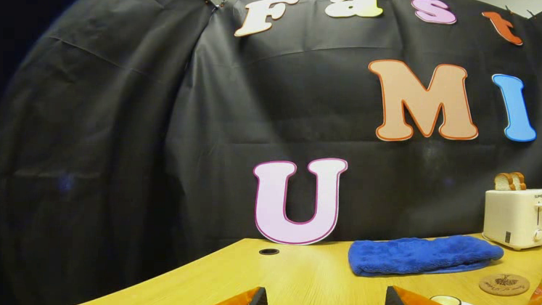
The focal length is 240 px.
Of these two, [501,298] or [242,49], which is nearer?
[501,298]

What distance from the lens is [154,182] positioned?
2.080ft

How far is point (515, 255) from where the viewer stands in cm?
21.9

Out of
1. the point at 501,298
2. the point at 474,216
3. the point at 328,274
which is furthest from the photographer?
the point at 474,216

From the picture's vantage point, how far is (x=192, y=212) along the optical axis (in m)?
0.670

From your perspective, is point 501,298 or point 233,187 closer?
point 501,298

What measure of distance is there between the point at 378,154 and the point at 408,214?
227 millimetres

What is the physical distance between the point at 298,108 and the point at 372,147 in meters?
0.273

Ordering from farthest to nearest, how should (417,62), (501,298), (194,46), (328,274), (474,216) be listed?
(194,46)
(417,62)
(474,216)
(328,274)
(501,298)

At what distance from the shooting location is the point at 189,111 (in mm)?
739

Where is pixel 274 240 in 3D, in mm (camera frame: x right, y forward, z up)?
(2, 623, -282)

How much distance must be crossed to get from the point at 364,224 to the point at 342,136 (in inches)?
12.25

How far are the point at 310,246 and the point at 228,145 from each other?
1.437 ft

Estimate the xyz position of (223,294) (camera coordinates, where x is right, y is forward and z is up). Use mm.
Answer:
(-82, 274, -224)

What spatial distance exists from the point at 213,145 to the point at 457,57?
3.142 ft

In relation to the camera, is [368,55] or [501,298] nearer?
[501,298]

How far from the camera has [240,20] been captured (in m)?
0.920

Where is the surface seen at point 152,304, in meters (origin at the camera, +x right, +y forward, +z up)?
(-0.176, 0.216, -0.209)

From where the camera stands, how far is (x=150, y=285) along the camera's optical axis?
28.0cm

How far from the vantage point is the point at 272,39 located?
32.92 inches

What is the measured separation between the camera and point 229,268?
1.313ft

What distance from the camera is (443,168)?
0.550 m

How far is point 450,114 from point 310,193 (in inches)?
21.21
